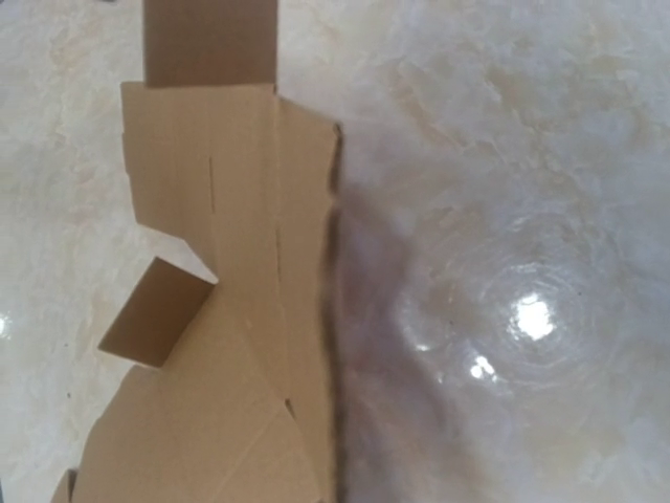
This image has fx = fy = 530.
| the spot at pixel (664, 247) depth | 9 in |
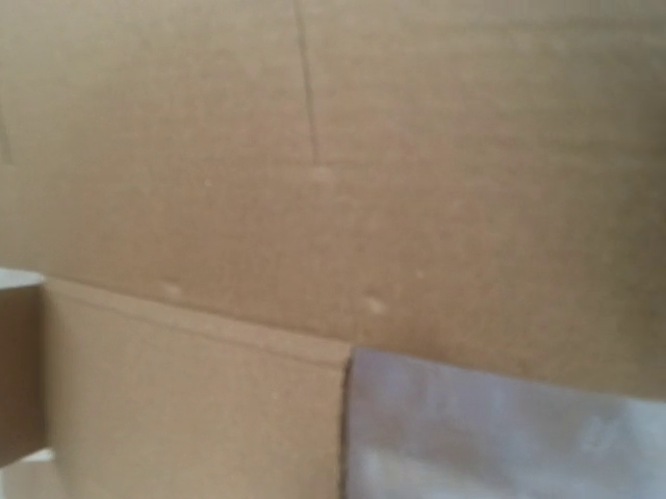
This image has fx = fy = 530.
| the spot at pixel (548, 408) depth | 8 in |
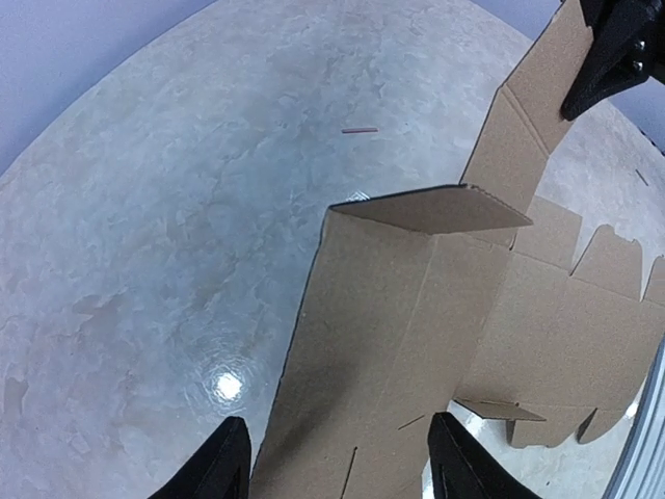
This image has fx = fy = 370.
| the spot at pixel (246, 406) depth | 10 in |
